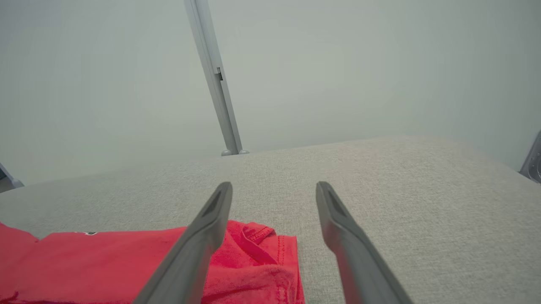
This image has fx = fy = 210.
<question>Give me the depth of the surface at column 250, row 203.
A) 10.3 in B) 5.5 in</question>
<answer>A) 10.3 in</answer>
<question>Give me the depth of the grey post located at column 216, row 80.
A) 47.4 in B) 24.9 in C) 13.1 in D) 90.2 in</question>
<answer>B) 24.9 in</answer>
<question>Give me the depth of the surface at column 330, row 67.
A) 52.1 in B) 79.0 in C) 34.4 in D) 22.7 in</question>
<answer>D) 22.7 in</answer>
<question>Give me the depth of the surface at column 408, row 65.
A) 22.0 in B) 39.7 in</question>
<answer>A) 22.0 in</answer>
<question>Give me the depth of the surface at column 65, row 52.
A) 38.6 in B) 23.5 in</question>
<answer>B) 23.5 in</answer>
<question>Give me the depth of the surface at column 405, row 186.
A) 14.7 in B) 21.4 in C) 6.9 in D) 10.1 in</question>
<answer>D) 10.1 in</answer>
